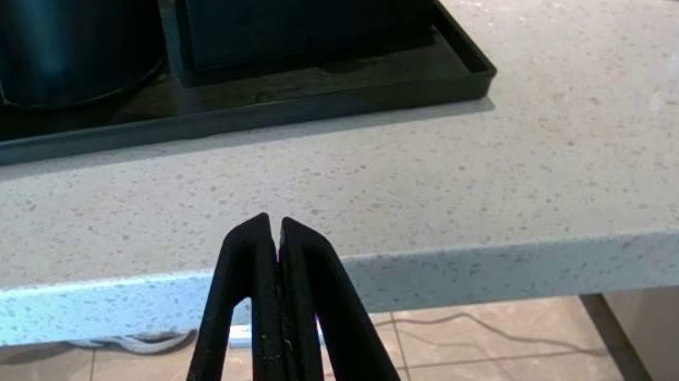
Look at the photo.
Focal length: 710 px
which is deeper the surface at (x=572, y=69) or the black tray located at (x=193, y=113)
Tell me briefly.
The surface at (x=572, y=69), by depth.

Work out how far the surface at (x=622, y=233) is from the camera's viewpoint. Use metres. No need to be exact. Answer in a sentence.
The surface at (x=622, y=233) sits about 0.37 m away.

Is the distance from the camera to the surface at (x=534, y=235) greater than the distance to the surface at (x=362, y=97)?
No.

